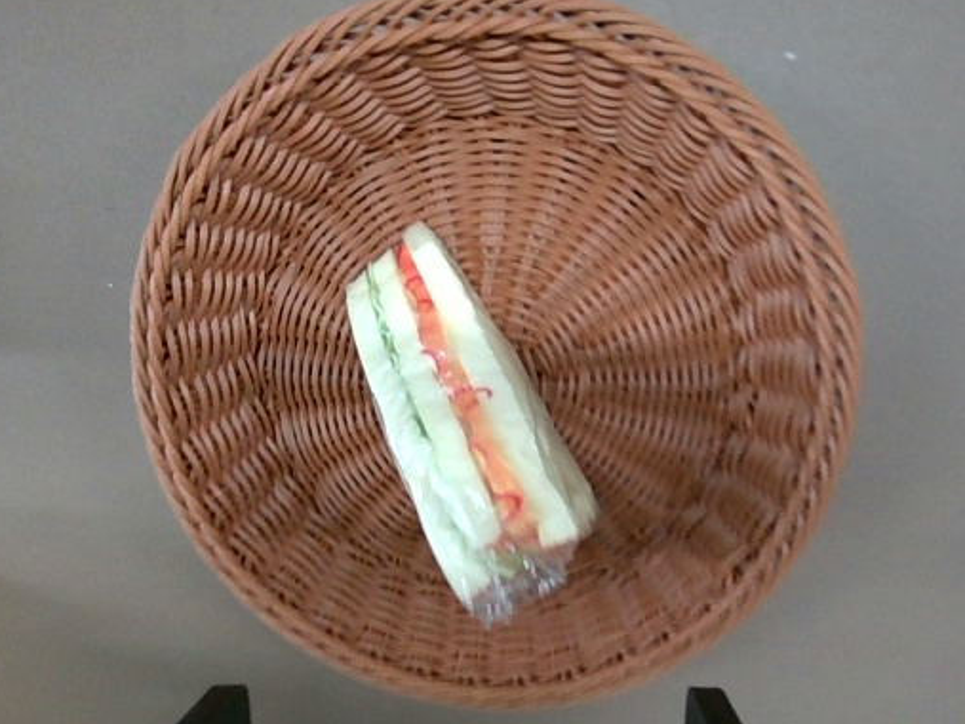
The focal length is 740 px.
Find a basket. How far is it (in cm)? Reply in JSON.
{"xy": [640, 227], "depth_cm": 31.3}
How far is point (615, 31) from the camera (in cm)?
25.3
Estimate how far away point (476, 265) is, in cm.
32.0
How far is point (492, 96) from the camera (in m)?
0.293
